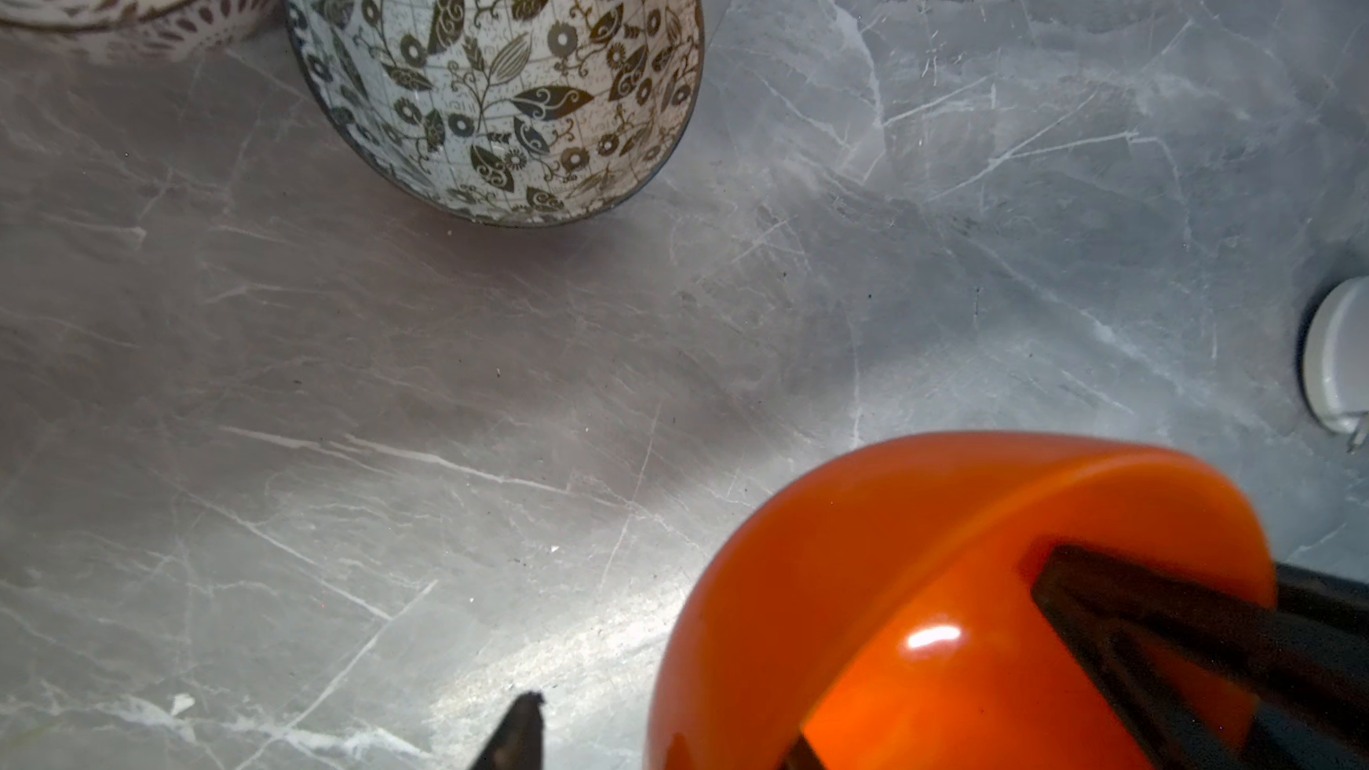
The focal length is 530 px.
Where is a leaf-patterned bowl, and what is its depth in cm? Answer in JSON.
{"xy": [505, 79], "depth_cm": 19.7}
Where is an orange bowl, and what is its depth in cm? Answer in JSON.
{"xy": [961, 680], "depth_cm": 14.2}
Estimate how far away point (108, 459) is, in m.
0.18
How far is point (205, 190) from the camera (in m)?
0.18
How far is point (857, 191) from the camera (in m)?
0.24
